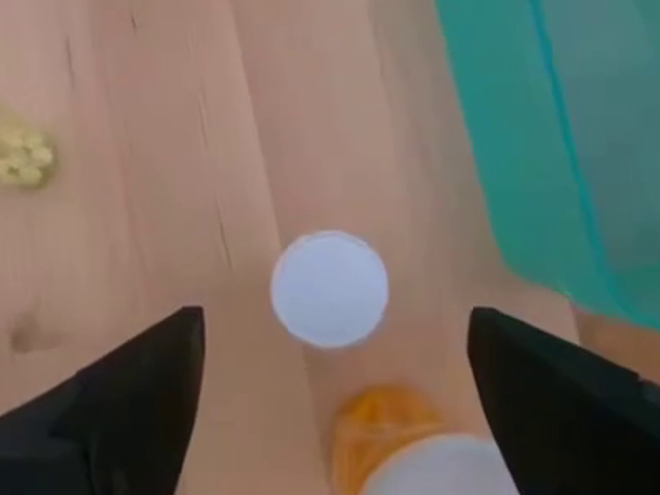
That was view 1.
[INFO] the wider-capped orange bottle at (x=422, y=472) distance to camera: 110 mm
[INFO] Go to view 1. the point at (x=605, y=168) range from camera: 192 mm
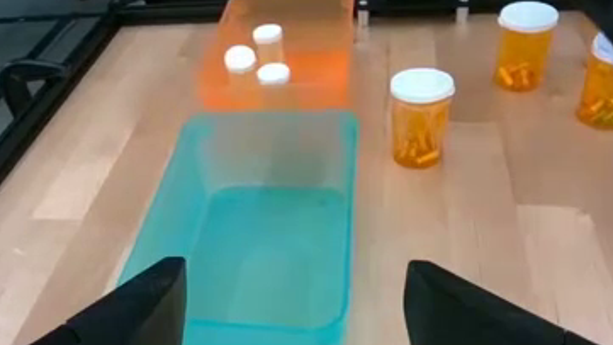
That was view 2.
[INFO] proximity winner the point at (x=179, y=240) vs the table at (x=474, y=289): the table at (x=474, y=289)
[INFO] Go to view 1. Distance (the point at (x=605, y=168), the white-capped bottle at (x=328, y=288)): 125 mm
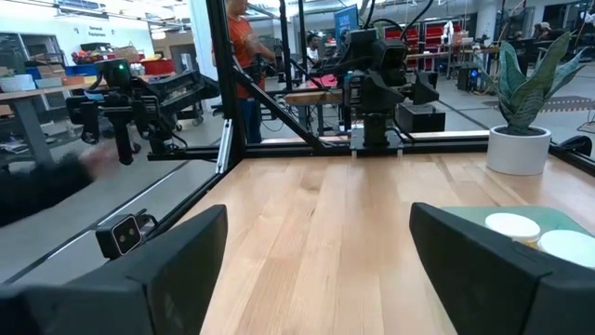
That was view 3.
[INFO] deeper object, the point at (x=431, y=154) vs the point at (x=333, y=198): the point at (x=431, y=154)
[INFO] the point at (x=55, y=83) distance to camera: 2543 mm
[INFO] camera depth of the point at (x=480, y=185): 533 mm
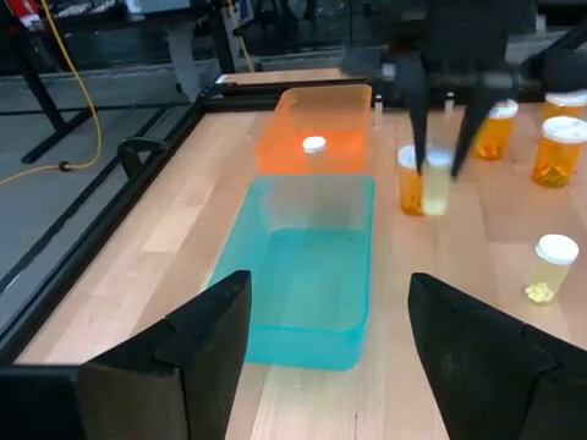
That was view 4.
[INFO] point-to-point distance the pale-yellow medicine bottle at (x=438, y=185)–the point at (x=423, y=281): 278 mm
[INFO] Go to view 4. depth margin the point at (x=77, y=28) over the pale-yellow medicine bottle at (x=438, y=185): 1501 mm
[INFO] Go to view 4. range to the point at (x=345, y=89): 567 mm
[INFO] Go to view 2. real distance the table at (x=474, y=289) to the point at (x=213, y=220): 342 mm
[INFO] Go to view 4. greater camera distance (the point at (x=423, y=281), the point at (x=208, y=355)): the point at (x=423, y=281)
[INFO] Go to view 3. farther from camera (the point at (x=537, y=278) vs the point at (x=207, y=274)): the point at (x=207, y=274)
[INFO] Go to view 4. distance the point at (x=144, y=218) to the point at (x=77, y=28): 1813 mm
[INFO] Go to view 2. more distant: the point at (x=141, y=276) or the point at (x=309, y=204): the point at (x=309, y=204)
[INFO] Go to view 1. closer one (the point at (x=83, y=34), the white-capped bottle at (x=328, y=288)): the white-capped bottle at (x=328, y=288)
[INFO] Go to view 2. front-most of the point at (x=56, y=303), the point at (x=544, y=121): the point at (x=56, y=303)
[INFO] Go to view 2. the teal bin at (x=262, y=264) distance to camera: 383 mm
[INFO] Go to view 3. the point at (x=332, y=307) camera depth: 306 mm
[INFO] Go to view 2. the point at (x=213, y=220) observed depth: 419 mm
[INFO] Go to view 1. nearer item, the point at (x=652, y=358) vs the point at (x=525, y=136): the point at (x=525, y=136)
